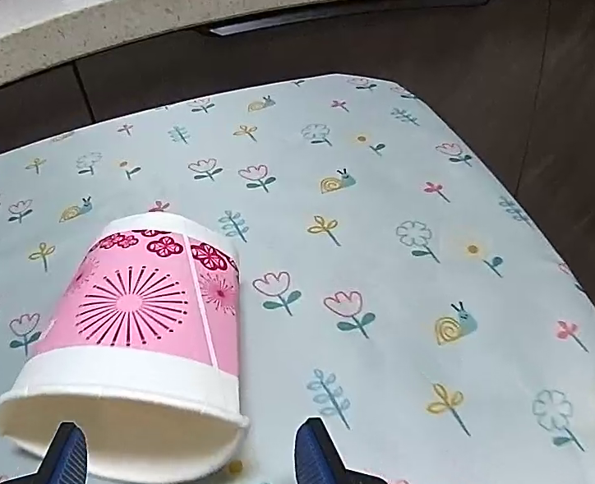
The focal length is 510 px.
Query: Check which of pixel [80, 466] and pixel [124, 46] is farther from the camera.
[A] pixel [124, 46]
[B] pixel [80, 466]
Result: A
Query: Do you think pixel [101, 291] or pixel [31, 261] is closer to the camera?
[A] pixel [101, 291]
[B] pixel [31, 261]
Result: A
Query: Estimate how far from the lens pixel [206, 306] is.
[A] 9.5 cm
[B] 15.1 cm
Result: B
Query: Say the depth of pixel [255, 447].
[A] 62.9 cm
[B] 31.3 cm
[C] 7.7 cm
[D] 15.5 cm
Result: D
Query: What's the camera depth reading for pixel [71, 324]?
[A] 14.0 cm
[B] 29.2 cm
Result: A
